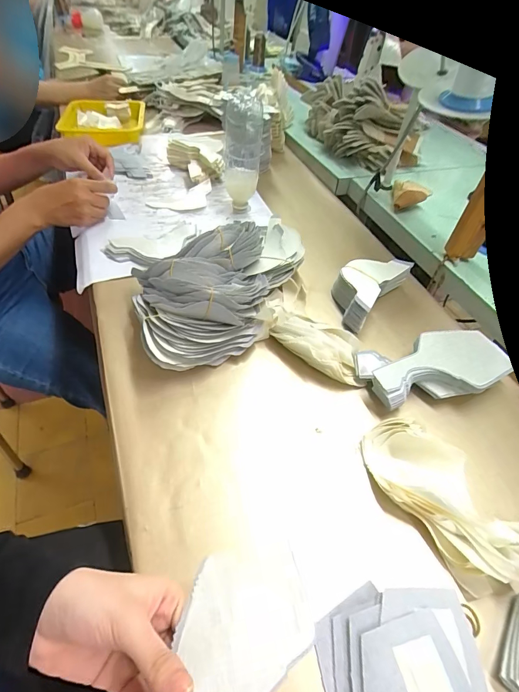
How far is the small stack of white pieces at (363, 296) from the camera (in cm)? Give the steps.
Endpoints: (408, 262), (348, 331)
Real size ≈ 14.4 cm
Size in the image = √((408 − 348)² + (331 − 262)²) = 91 px
Focal length ≈ 370 px
Depth = focal length × real size ÷ size in the image = 370 × 14.4 ÷ 91 = 58.5 cm
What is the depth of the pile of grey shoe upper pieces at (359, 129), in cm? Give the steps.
Endpoints: (305, 123), (401, 123)
Real size ≈ 21.8 cm
Size in the image = 401 − 305 = 96 px
Depth = focal length × real size ÷ size in the image = 370 × 21.8 ÷ 96 = 84.0 cm
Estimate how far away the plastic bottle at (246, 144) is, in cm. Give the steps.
Endpoints: (244, 91), (242, 212)
Real size ≈ 21.4 cm
Size in the image = √((244 − 242)² + (212 − 91)²) = 121 px
Depth = focal length × real size ÷ size in the image = 370 × 21.4 ÷ 121 = 65.4 cm
